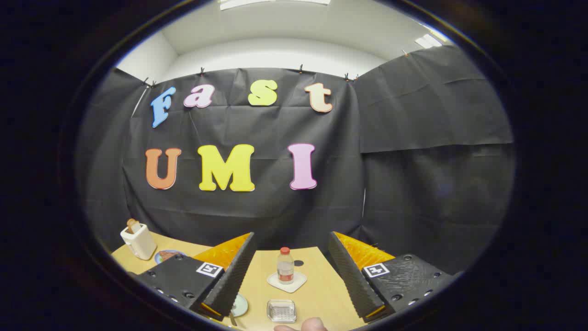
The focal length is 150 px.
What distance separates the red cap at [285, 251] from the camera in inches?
15.0
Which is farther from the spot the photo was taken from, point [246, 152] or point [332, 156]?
point [332, 156]
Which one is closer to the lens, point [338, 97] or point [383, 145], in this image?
point [383, 145]
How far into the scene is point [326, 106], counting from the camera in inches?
39.7
